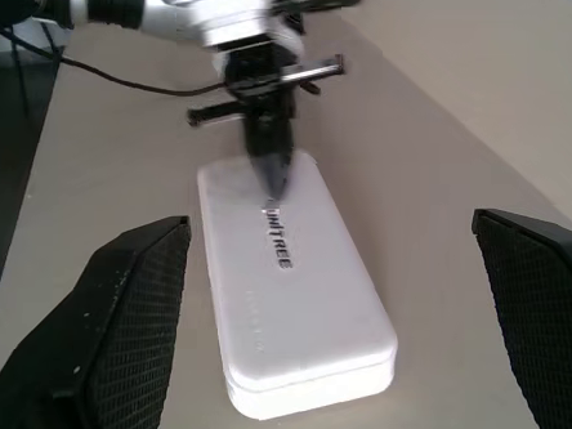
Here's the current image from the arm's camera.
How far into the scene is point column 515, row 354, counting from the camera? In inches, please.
3.4 inches

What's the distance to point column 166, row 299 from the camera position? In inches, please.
3.5 inches

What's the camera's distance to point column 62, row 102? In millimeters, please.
512 millimeters

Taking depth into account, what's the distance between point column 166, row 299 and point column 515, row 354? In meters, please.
0.060 meters

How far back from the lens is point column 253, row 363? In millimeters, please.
248 millimeters

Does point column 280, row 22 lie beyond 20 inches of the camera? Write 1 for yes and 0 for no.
0

